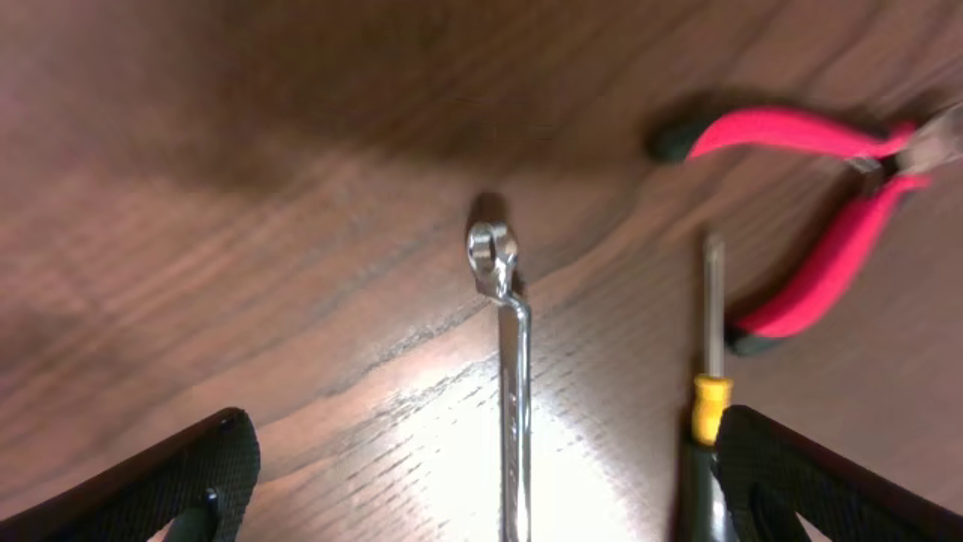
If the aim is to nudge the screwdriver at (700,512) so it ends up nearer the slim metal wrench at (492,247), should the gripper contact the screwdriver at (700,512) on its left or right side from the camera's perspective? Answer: right
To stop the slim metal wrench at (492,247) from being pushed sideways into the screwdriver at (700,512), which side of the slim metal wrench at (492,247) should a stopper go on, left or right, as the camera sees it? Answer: right
